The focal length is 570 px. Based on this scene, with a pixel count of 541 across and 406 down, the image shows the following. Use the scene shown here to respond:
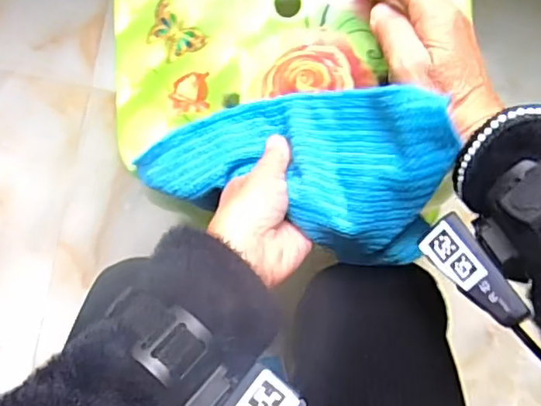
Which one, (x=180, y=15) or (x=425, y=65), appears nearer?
(x=425, y=65)

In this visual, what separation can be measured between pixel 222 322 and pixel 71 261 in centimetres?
68.5

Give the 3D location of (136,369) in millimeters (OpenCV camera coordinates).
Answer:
(-65, 81, 278)

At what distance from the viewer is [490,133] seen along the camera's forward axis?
0.995 ft

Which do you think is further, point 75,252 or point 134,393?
point 75,252

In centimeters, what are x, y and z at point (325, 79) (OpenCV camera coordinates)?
(4.1, -9.2, 42.8)

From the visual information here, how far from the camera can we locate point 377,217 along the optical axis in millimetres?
363

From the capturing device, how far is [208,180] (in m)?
0.423

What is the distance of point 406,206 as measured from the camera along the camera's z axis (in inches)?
13.89

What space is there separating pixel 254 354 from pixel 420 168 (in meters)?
0.141

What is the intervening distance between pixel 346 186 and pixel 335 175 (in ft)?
0.035

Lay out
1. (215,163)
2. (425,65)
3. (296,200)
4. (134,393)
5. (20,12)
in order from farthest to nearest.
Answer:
(20,12)
(215,163)
(296,200)
(425,65)
(134,393)

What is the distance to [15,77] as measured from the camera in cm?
92.9

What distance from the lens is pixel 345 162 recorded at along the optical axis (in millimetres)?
380

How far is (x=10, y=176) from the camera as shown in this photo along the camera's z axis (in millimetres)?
935

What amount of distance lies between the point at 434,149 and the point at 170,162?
201 mm

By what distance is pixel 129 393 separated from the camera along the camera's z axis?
0.268m

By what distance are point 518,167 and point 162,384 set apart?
0.687ft

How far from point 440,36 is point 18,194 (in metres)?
0.797

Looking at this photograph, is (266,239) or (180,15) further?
(180,15)

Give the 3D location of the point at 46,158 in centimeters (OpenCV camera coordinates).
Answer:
(-36.4, -7.3, 93.4)

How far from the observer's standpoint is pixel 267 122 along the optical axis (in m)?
0.426

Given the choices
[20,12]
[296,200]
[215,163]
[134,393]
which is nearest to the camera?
[134,393]
